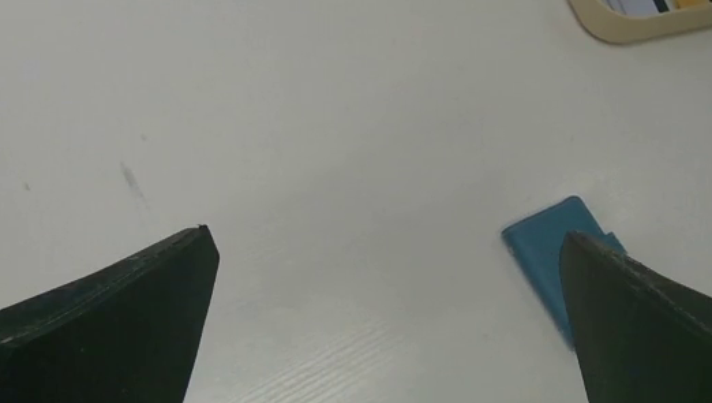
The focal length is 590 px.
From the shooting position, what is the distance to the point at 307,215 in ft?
1.533

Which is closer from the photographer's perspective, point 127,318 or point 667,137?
point 127,318

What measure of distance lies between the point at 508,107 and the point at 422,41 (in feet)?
0.330

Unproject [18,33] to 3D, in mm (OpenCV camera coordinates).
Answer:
(-289, -144, 525)

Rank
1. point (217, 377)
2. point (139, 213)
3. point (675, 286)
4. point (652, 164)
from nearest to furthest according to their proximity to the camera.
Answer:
point (675, 286), point (217, 377), point (139, 213), point (652, 164)

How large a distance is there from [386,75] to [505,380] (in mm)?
271

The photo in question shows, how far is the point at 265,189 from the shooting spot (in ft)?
1.559

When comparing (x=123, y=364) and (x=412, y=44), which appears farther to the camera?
(x=412, y=44)

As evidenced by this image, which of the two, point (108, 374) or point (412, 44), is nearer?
point (108, 374)

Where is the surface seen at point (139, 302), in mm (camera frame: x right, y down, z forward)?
(-40, 19, 114)

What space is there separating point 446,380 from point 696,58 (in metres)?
0.398

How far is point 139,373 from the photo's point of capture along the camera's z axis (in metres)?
0.115

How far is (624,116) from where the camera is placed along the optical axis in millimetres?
515

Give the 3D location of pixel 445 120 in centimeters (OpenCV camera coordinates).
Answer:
(7.8, -7.0, 50.6)

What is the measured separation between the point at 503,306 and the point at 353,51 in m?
0.258

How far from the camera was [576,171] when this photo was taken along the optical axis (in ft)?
1.613

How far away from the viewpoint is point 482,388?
42.1cm

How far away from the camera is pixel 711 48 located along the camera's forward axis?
21.66 inches

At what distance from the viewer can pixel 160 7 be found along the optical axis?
542 millimetres

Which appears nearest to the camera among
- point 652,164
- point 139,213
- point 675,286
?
point 675,286

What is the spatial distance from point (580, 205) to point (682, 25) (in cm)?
23.1

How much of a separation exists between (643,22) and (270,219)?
1.232 feet

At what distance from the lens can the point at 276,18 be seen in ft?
1.775
